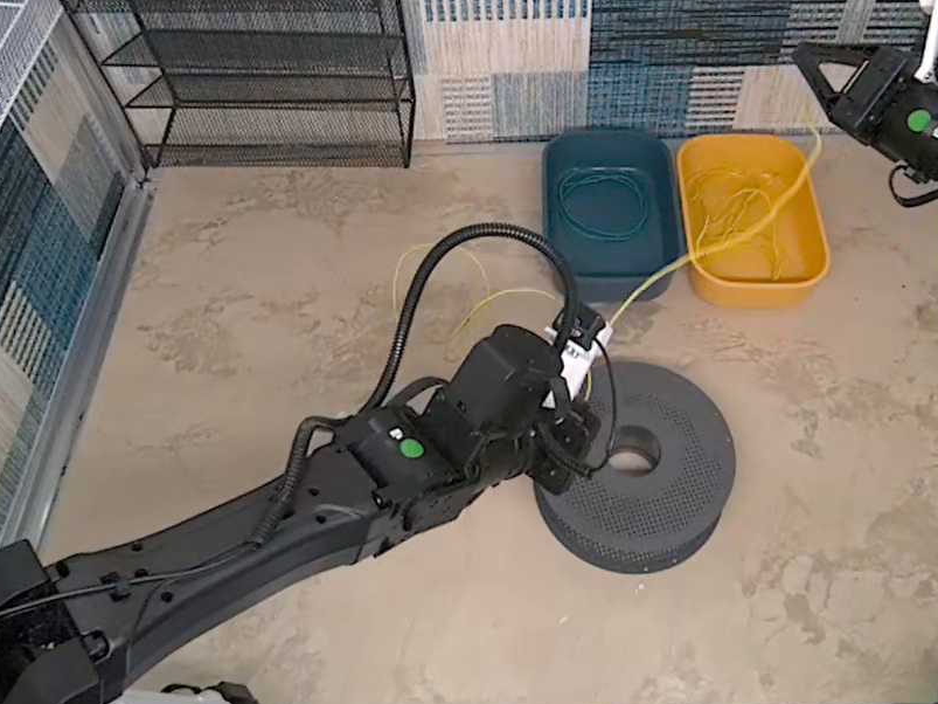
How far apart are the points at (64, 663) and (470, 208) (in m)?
0.806
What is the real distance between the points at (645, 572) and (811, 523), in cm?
18.1
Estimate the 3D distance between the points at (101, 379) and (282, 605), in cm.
36.4
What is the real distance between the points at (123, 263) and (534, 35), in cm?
60.4
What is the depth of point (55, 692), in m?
0.396
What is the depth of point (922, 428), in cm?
96.6
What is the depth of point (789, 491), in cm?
91.4
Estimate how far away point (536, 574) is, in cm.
85.6
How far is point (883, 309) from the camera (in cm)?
105.4
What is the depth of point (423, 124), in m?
1.245
